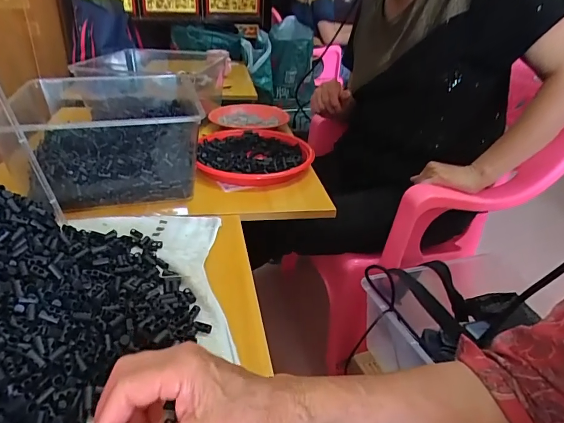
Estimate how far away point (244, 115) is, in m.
1.020
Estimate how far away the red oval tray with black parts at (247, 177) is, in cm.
80.7
